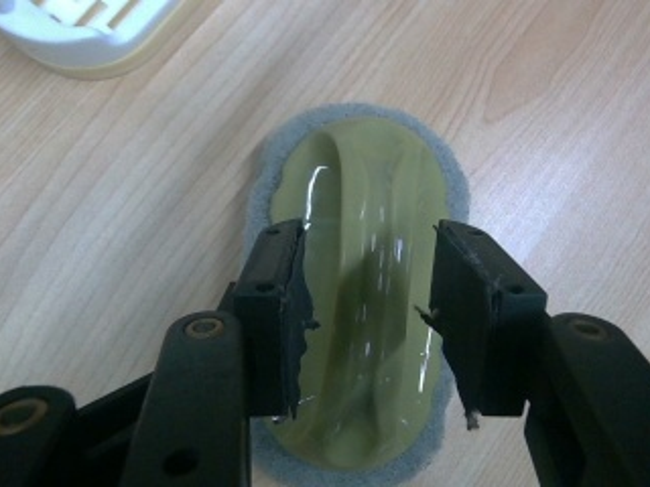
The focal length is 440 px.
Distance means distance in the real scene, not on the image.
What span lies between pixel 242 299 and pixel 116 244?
120 millimetres

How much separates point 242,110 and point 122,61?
0.161 feet

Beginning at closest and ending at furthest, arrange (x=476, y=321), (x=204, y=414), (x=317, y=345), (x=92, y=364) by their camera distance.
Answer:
(x=204, y=414), (x=476, y=321), (x=317, y=345), (x=92, y=364)

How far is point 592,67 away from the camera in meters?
0.192

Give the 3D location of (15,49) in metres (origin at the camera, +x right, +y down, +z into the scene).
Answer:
(-0.125, -0.078, 0.178)

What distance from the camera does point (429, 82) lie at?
0.610 ft

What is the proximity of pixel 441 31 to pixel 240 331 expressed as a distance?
17.0 centimetres

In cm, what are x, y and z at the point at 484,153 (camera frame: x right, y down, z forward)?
(6.7, -3.8, 18.5)

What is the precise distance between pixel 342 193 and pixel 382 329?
1.69 inches

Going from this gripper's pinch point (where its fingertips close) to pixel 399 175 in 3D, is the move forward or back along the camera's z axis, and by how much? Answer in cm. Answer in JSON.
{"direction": "forward", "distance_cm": 2.5}

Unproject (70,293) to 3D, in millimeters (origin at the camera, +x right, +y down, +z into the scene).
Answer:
(-98, 19, 170)

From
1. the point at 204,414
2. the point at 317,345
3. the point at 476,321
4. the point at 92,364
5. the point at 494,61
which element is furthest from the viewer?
the point at 494,61

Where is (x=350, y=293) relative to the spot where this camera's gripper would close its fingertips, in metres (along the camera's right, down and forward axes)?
(-0.003, 0.007, 0.018)

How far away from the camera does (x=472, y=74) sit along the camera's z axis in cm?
18.8

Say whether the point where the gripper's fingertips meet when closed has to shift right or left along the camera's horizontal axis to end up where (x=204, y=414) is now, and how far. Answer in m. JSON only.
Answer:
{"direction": "left", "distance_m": 0.025}

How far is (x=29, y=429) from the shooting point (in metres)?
0.054

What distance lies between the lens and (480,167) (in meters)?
0.184

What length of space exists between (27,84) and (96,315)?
97 millimetres

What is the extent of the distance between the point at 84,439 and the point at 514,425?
0.164 m

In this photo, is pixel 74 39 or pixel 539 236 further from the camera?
pixel 539 236

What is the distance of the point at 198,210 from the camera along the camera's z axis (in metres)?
0.177

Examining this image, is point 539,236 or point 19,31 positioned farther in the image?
point 539,236

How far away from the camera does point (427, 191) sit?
0.142m

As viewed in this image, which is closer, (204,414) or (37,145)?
(204,414)

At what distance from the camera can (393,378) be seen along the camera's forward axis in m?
0.132

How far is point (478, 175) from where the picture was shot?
0.603ft

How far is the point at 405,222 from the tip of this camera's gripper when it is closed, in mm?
30
